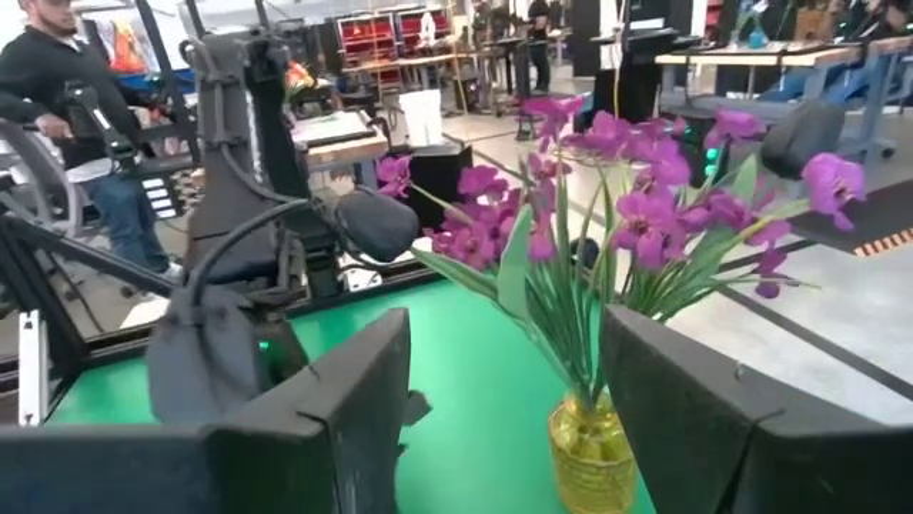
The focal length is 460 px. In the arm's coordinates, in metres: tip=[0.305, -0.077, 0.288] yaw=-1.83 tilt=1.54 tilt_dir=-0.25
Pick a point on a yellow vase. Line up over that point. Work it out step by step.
Yellow vase: at (592, 457)
Where the gripper would land: below the picture
Gap right in the picture: about 0.065 m
Gap up in the picture: about 0.160 m
Picture right, in the arm's axes = (cos(yaw), sin(yaw)) = (cos(-1.83), sin(-1.83)) = (-0.256, -0.967)
Picture up, in the arm's axes = (-sin(yaw), cos(yaw)) = (0.967, -0.256)
Move = gap right * picture right + gap up * picture up = 0.065 * (-0.256, -0.967) + 0.160 * (0.967, -0.256) = (0.138, -0.104) m
New position = tip + move = (0.305, -0.077) + (0.138, -0.104) = (0.443, -0.181) m
Length of the move = sqrt(0.138^2 + (-0.104)^2) = 0.173 m
Lined up to begin with (within 0.02 m)? 0.173 >= 0.02, so no
